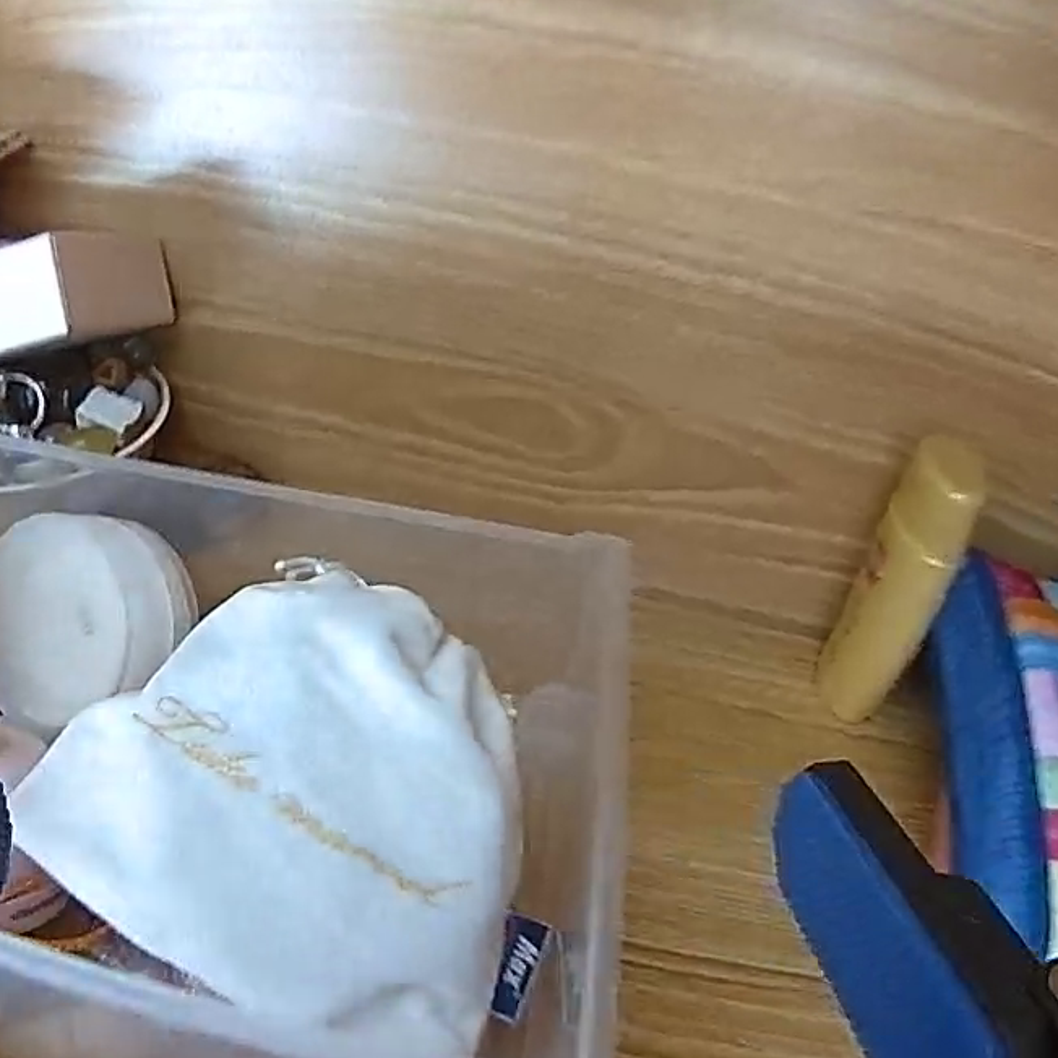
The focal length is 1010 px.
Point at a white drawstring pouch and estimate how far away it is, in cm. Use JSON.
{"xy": [299, 813], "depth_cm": 19.0}
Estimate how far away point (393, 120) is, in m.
0.314
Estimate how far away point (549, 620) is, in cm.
28.7
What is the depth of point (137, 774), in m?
0.192
